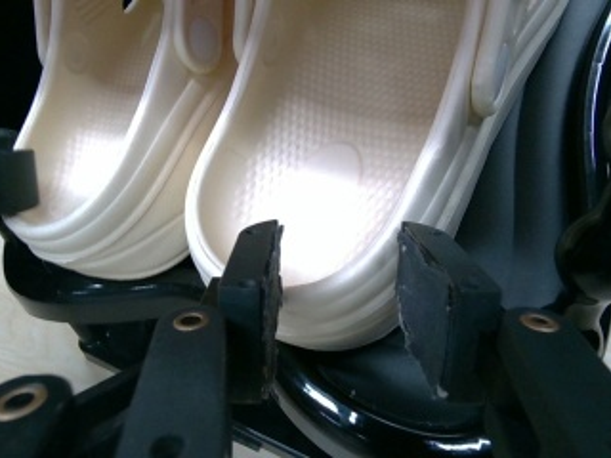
Q1. How far off is the spot at (71, 275) from whoever took this picture? Roughly is fine.
A1. 0.19 metres

Q2. Determine whether the spot at (327, 165) is positioned farther from the camera than the spot at (71, 168).
A2. No

Q3. What's the camera's distance to the spot at (533, 109)? Roughly is fine.
A3. 0.17 metres

